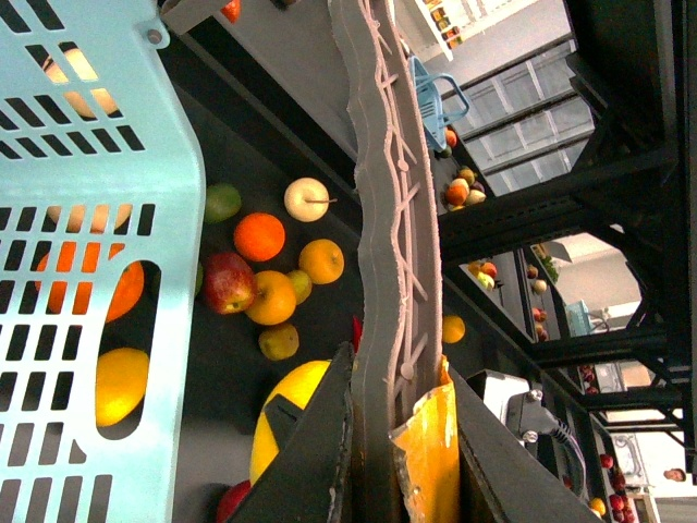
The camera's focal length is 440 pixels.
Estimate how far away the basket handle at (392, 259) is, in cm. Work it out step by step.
Actual span ~ 1.6 cm
Endpoints: (359, 261), (438, 257)
Span in pixels = sqrt((438 - 359)**2 + (261 - 257)**2) = 79 px
Depth = focal length * actual span / span in pixels = 440 * 1.6 / 79 = 8.9 cm
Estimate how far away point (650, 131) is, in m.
0.88
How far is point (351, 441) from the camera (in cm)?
6.9
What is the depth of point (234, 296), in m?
0.59
